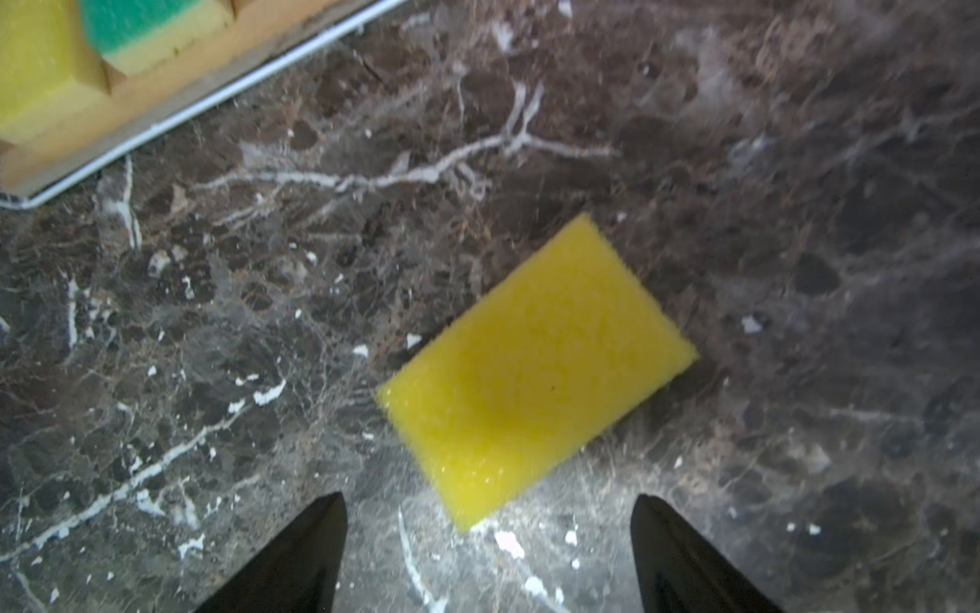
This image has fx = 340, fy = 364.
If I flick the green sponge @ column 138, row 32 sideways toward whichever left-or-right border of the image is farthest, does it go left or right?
right
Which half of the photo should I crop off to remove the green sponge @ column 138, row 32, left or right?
left
